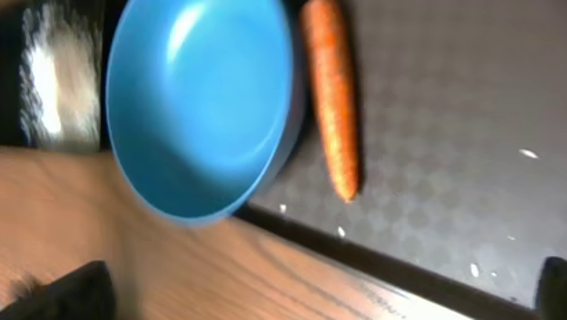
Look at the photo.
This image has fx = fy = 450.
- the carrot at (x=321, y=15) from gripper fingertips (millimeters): 229
